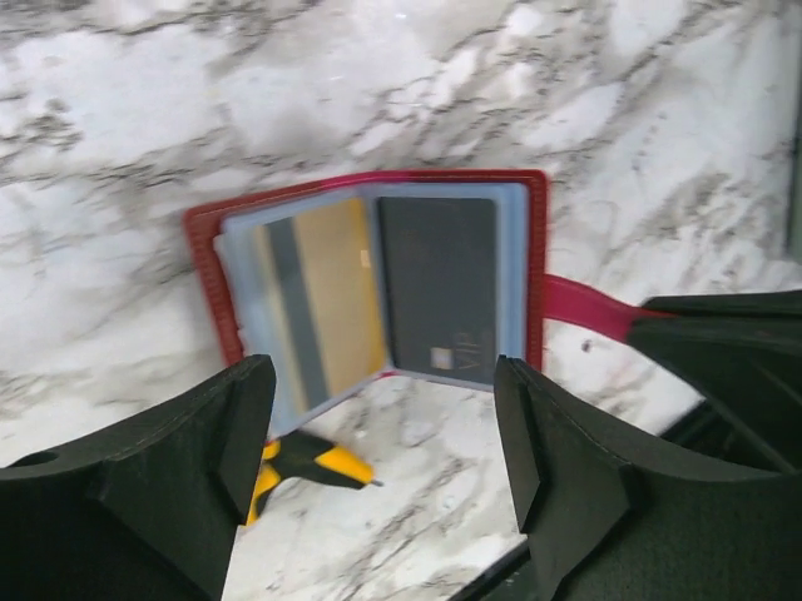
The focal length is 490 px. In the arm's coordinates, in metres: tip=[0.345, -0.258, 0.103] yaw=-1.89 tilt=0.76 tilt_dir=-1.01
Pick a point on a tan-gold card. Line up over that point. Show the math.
Tan-gold card: at (332, 302)
Where the gripper would land: (303, 308)
Gap right in the image ≈ 0.015 m
Gap up in the image ≈ 0.001 m
Image right, in the arm's axes = (cos(yaw), sin(yaw)) = (cos(-1.89), sin(-1.89)) = (-0.314, -0.949)
Image up, in the arm's axes = (-sin(yaw), cos(yaw)) = (0.949, -0.314)
Move = gap right × image right + gap up × image up = 0.015 × (-0.314, -0.949) + 0.001 × (0.949, -0.314) = (-0.004, -0.015) m
Goal = tip + move = (0.345, -0.258) + (-0.004, -0.015) = (0.341, -0.273) m
Length of the move = √((-0.004)² + (-0.015)²) = 0.016 m
Already lined up (within 0.02 m)? 0.016 < 0.02, so yes
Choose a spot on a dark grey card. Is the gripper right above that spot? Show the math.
Dark grey card: at (439, 282)
Where the gripper would land: (303, 308)
Gap right in the image ≈ 0.054 m
Gap up in the image ≈ 0.009 m
Image right, in the arm's axes = (cos(yaw), sin(yaw)) = (cos(-1.89), sin(-1.89)) = (-0.314, -0.949)
Image up, in the arm's axes = (-sin(yaw), cos(yaw)) = (0.949, -0.314)
Move = gap right × image right + gap up × image up = 0.054 × (-0.314, -0.949) + 0.009 × (0.949, -0.314) = (-0.008, -0.054) m
Goal = tip + move = (0.345, -0.258) + (-0.008, -0.054) = (0.337, -0.312) m
Length of the move = √((-0.008)² + (-0.054)²) = 0.055 m
Lined up (within 0.02 m)? 0.055 ≥ 0.02, so no
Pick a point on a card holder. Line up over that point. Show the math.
Card holder: at (513, 277)
Where the gripper would land: (303, 308)
Gap right in the image ≈ 0.070 m
Gap up in the image ≈ 0.016 m
Image right, in the arm's axes = (cos(yaw), sin(yaw)) = (cos(-1.89), sin(-1.89)) = (-0.314, -0.949)
Image up, in the arm's axes = (-sin(yaw), cos(yaw)) = (0.949, -0.314)
Move = gap right × image right + gap up × image up = 0.070 × (-0.314, -0.949) + 0.016 × (0.949, -0.314) = (-0.007, -0.071) m
Goal = tip + move = (0.345, -0.258) + (-0.007, -0.071) = (0.338, -0.329) m
Length of the move = √((-0.007)² + (-0.071)²) = 0.071 m
Already lined up (within 0.02 m)? 0.071 ≥ 0.02, so no
